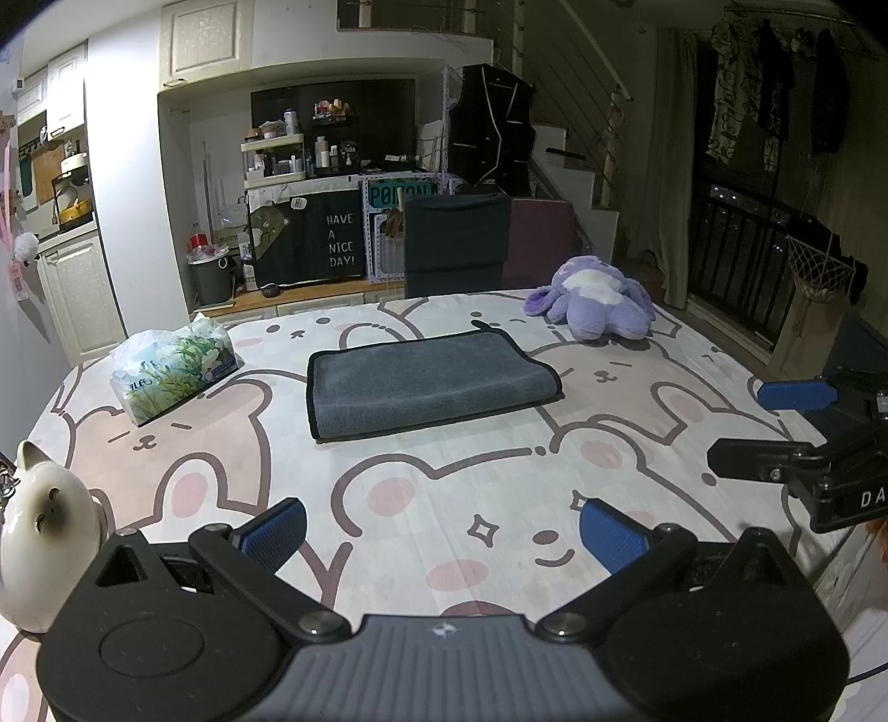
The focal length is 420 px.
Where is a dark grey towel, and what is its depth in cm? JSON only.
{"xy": [377, 389], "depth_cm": 49.8}
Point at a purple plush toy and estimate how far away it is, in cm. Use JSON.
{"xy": [590, 291], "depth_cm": 64.3}
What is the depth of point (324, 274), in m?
2.149
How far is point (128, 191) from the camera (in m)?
1.423
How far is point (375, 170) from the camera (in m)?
2.023
